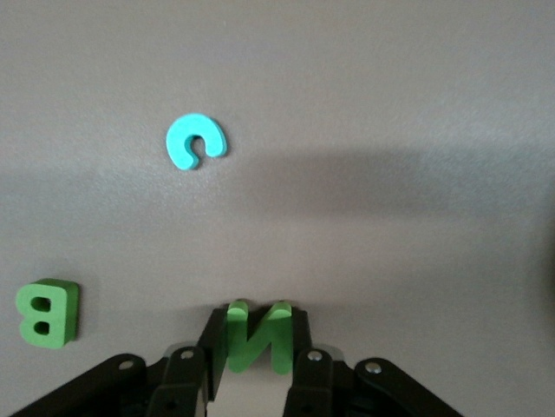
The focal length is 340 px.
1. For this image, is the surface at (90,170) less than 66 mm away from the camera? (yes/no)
no
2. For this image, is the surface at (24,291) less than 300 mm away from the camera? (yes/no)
yes
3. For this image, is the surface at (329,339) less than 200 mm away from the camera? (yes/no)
yes
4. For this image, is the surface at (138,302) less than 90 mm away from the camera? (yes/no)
no
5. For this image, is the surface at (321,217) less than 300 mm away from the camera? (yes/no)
yes
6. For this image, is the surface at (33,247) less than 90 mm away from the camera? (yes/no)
no
